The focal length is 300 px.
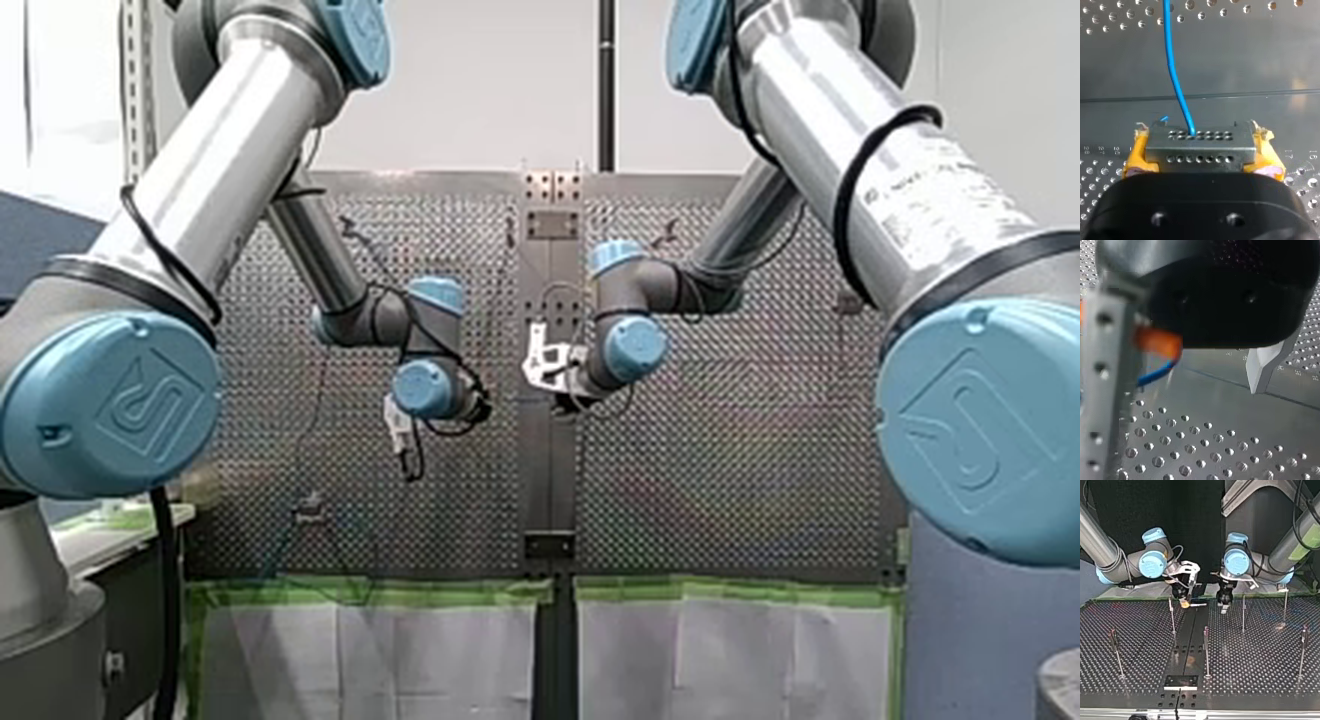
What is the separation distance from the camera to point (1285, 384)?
0.34 meters

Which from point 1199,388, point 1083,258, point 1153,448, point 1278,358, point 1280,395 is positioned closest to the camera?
point 1278,358

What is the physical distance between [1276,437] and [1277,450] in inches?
0.52

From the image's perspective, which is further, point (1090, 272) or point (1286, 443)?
point (1090, 272)

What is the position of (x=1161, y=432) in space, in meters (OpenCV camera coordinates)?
(-0.030, 0.058, 0.238)

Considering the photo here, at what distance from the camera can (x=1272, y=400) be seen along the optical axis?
12.09 inches

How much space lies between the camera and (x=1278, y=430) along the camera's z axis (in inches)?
10.80

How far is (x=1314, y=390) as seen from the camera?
34.0 cm

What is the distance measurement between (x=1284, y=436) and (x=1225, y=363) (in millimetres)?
104

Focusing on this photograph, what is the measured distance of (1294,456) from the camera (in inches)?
9.97

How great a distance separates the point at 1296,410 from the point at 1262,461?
3.29 inches

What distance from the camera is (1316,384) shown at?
0.35 meters

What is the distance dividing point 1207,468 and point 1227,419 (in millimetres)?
58

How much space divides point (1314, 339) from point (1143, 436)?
0.30 meters

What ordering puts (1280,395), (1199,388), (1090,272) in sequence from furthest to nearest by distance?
(1090,272)
(1280,395)
(1199,388)

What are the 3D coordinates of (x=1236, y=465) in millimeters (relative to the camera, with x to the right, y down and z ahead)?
(27, 79, 229)

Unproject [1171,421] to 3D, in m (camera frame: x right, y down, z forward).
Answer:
(-0.024, 0.052, 0.252)

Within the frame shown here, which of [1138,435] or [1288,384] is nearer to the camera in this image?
[1138,435]

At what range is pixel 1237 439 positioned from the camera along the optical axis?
0.25 metres

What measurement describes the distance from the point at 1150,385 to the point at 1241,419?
88 millimetres

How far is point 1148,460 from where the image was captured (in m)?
0.21

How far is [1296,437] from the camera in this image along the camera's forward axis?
27.3cm

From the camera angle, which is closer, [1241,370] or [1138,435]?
[1138,435]
